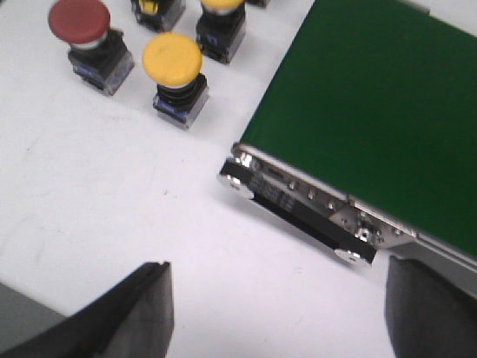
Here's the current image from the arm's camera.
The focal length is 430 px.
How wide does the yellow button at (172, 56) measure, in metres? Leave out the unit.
0.037

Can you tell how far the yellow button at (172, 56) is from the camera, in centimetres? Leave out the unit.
27.8

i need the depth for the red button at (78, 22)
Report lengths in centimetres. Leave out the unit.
27.6

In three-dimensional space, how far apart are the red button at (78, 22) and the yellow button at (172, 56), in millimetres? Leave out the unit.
63

